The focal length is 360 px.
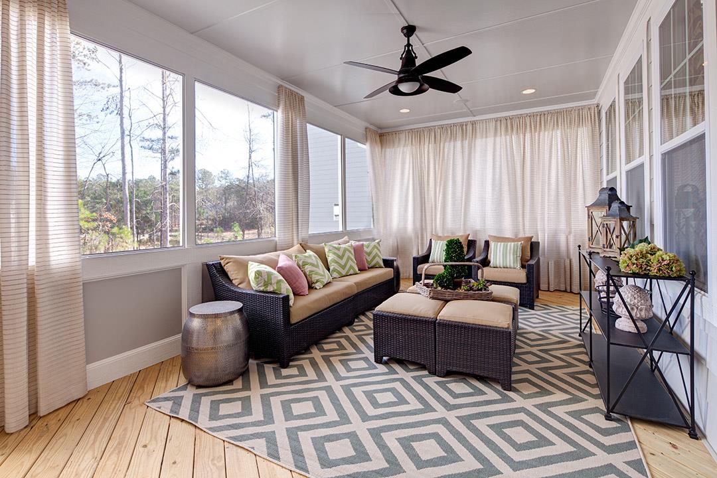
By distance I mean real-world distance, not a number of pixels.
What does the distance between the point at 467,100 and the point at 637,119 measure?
2.24 m

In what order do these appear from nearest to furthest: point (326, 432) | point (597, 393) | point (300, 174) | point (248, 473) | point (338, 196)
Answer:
point (248, 473) < point (326, 432) < point (597, 393) < point (300, 174) < point (338, 196)

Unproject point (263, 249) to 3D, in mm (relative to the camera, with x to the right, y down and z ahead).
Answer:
(-1025, 118, 3881)

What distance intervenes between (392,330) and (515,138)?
407 centimetres

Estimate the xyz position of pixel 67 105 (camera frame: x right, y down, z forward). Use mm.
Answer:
(-1779, -813, 2203)

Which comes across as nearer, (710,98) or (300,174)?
(710,98)

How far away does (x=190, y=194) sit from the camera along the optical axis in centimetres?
314

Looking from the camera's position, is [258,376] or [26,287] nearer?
[26,287]

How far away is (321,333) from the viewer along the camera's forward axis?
3.20 meters

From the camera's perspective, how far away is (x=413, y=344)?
2.60m

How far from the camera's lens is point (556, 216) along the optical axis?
17.0 feet

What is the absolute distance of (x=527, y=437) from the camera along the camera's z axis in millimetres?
1833

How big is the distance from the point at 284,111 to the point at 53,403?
10.6 ft

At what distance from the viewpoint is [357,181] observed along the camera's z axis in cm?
596

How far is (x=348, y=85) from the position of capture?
426 centimetres

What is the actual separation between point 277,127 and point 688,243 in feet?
12.1

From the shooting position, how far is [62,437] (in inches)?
74.3

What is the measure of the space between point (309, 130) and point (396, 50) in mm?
1794

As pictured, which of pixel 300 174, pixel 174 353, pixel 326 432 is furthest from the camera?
pixel 300 174

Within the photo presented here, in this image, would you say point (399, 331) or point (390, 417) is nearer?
point (390, 417)

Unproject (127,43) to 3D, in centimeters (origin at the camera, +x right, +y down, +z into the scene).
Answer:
(-168, -143, 263)

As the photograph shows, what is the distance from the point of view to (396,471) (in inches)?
63.6

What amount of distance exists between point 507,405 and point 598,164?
162 inches
